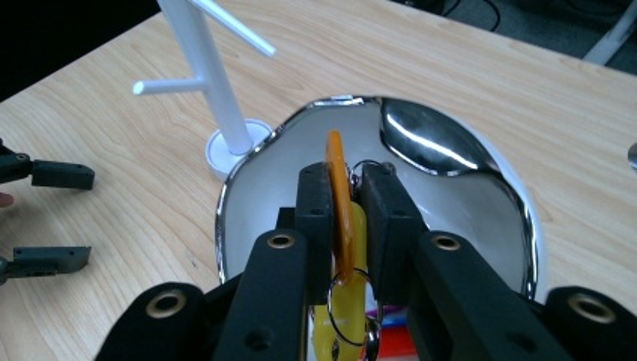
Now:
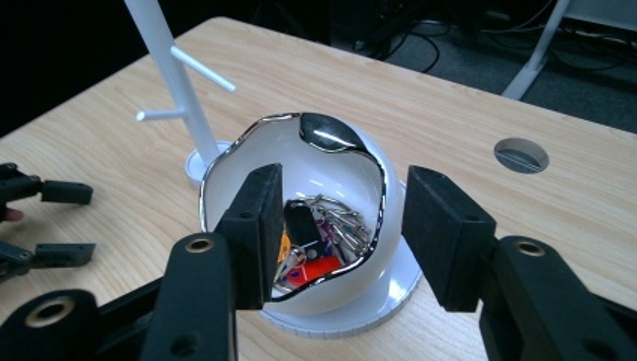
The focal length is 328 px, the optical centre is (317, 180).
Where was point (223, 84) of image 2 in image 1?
[259, 46]
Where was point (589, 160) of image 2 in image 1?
out of view
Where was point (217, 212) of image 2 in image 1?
[241, 236]
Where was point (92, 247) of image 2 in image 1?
[87, 250]
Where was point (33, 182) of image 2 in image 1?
[22, 162]
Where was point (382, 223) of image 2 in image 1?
hidden
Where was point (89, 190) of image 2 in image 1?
[89, 173]
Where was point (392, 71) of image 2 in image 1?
[475, 36]
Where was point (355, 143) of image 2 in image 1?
[482, 163]
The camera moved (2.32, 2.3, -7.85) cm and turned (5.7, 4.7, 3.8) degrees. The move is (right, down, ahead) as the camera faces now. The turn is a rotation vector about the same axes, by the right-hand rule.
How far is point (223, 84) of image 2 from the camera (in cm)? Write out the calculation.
Match in image 1: (259, 46)
Lens distortion: small
With the camera's turn undone = (259, 46) rotated by (-5.7, -4.7, -3.8) degrees = (226, 85)
Disparity in x = 226 − 223 = 3 px, too small to triangulate
Depth by eye ≈ 25.2 cm
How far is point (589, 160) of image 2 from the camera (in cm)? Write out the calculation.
Match in image 1: out of view, so can't triangulate
Depth by eye ≈ 31.2 cm
